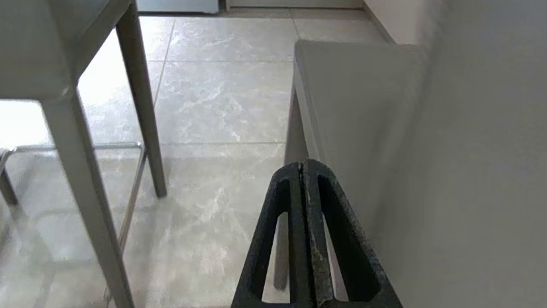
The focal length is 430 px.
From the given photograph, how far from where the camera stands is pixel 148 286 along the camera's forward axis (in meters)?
0.929

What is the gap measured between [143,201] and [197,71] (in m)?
0.786

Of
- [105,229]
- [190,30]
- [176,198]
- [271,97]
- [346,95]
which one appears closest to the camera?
[346,95]

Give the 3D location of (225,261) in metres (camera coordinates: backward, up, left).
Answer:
(-0.994, -0.255, 0.112)

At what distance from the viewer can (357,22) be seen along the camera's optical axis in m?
2.236

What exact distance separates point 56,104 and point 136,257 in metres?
0.558

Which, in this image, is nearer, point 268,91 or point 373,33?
point 268,91

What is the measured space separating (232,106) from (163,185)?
1.711ft

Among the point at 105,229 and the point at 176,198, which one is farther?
the point at 176,198

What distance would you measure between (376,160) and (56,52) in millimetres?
375

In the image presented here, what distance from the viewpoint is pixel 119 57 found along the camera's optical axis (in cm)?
184.7

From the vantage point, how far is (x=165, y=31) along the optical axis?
2.082 meters

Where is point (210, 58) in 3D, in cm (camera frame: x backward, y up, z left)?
(-187.5, 40.5, 26.6)

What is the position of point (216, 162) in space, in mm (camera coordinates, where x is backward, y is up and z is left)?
(-1297, -28, 171)

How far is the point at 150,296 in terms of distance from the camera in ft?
2.988

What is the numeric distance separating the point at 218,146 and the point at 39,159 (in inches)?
21.12

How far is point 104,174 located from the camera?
1.236 m

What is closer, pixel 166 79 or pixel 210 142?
pixel 210 142

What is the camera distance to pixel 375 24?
220.9cm

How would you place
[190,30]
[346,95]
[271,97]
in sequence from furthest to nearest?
[190,30], [271,97], [346,95]

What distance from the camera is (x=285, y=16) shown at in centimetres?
226.7

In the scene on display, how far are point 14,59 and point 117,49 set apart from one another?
1504 mm

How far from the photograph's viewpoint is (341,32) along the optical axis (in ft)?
7.044
